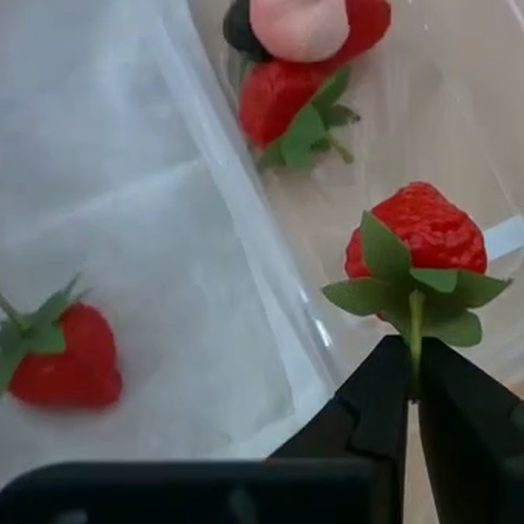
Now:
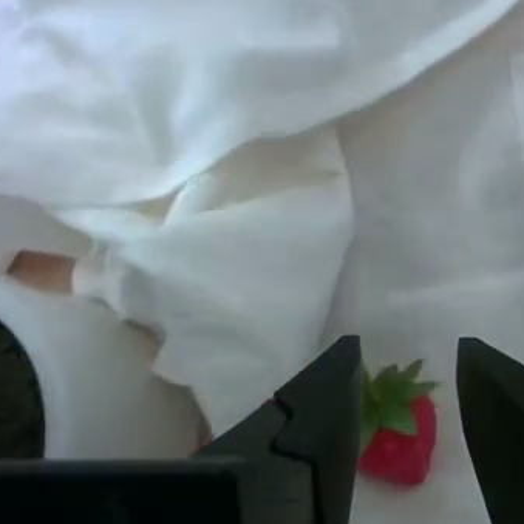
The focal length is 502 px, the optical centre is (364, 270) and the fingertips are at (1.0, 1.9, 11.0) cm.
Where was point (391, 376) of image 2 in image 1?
[50, 299]
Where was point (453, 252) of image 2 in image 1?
[105, 158]
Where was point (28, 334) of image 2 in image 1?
out of view
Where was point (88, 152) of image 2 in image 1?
out of view
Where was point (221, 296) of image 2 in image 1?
out of view
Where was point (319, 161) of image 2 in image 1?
out of view
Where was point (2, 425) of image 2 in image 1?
out of view
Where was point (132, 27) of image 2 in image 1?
out of view
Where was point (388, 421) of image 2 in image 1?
[42, 345]
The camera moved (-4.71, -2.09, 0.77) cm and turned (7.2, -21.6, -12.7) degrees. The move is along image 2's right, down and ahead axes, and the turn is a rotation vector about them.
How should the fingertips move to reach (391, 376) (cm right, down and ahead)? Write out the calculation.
Match in image 1: (50, 299)
Lens distortion: small
Without the rotation = (50, 299) rotated by (-7.2, 21.6, 12.7) degrees = (264, 313)
Shift in x = 264 − 391 = -127 px
Pixels from centre = 264 − 364 = -100 px
Depth = (focal length × move right − pixels from centre × move ahead) ÷ shift = (502 × (-4.71) − (-100) × 0.77) ÷ (-127) = (-2364.42 − (-77)) ÷ (-127) = -2287.42 ÷ (-127) = 18.0 cm
Right of the camera = (x − centre x) × depth ÷ focal length = (391 − 364) × 18.0 ÷ 502 = 1.0 cm
Down from the camera = (y − centre y) × depth ÷ focal length = (376 − 270) × 18.0 ÷ 502 = 3.8 cm
From the fingertips = (right, down, depth) − fingertips = (1.0, 3.8, 18.0) − (1.0, 1.9, 11.0) = (0.0, 1.9, 7.0) cm
Would closing now pinch that exact spot? no
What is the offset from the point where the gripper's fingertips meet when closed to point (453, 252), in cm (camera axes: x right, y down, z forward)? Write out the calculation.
Match in image 1: (105, 158)
Lens distortion: small
Without the rotation = (105, 158) rotated by (-7.2, 21.6, 12.7) degrees = (336, 203)
Shift in x = 336 − 453 = -117 px
Pixels from centre = 336 − 364 = -28 px
Depth = (focal length × move right − pixels from centre × move ahead) ÷ shift = (502 × (-4.71) − (-28) × 0.77) ÷ (-117) = (-2364.42 − (-21.56)) ÷ (-117) = -2342.86 ÷ (-117) = 20.0 cm
Right of the camera = (x − centre x) × depth ÷ focal length = (453 − 364) × 20.0 ÷ 502 = 3.5 cm
Down from the camera = (y − centre y) × depth ÷ focal length = (252 − 270) × 20.0 ÷ 502 = -0.7 cm
From the fingertips = (right, down, depth) − fingertips = (3.5, -0.7, 20.0) − (1.0, 1.9, 11.0) = (2.5, -2.6, 9.0) cm
Would closing now pinch that exact spot? no
